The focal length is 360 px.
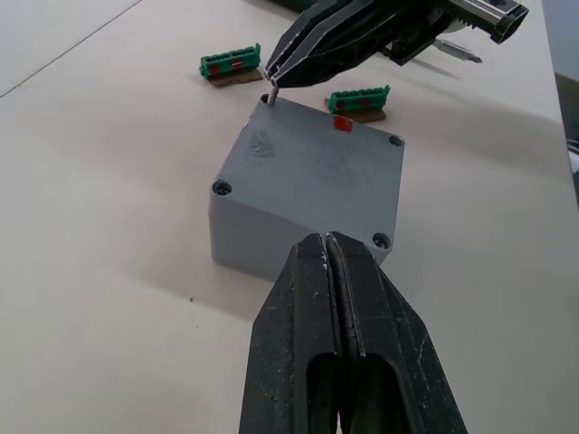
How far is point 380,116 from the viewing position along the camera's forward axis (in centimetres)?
25.9

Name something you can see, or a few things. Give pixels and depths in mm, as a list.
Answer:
- small screw [272,95]: 161 mm
- lid [317,173]: 147 mm

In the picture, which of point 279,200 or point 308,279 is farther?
point 279,200

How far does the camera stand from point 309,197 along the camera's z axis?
139 millimetres

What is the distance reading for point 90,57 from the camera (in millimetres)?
243

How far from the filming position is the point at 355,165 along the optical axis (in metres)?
0.154

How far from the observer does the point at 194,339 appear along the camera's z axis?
0.149m

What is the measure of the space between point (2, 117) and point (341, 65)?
7.64 inches

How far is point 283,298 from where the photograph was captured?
6.9cm

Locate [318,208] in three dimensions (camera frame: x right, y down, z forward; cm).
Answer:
(1.1, -0.3, 13.6)

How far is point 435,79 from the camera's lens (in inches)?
11.83

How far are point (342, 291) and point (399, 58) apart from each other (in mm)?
175

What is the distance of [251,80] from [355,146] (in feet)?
0.438

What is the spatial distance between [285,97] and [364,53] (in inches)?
3.81

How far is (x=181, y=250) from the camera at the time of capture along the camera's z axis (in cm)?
17.0

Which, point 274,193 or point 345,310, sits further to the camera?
point 274,193

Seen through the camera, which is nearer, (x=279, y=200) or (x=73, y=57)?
(x=279, y=200)

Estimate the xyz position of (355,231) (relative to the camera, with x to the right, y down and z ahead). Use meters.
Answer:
(0.024, 0.005, 0.129)
